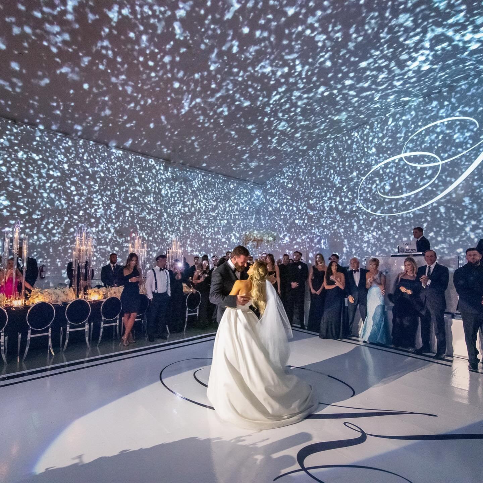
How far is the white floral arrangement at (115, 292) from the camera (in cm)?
532.0
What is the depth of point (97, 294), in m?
5.207
